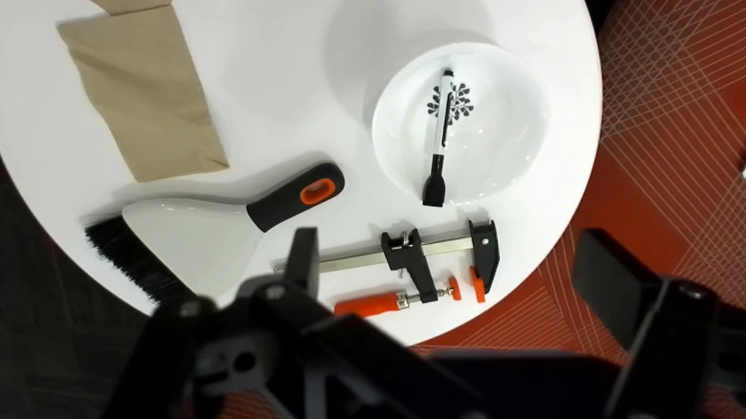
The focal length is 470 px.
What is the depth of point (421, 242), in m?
0.522
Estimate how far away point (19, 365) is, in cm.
189.3
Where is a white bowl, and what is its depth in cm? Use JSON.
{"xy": [494, 134], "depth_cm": 44.7}
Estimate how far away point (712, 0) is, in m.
0.657
